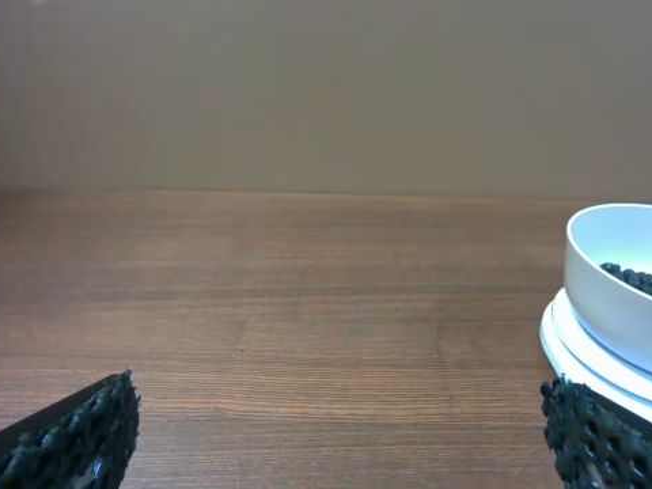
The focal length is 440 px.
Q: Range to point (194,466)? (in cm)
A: 26.5 centimetres.
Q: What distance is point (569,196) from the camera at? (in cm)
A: 61.3 centimetres.
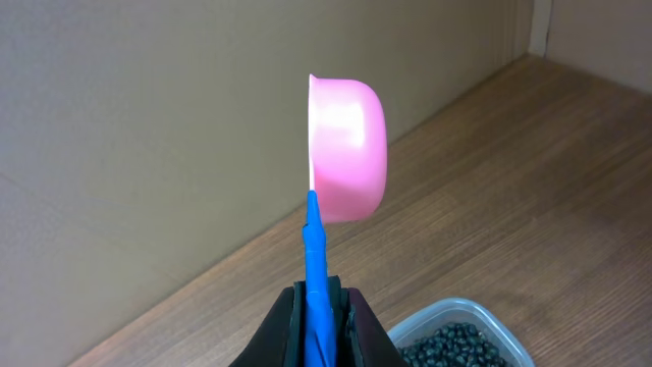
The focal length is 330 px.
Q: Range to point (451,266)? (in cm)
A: 43.4 centimetres.
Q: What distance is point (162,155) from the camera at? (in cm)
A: 44.0 centimetres.
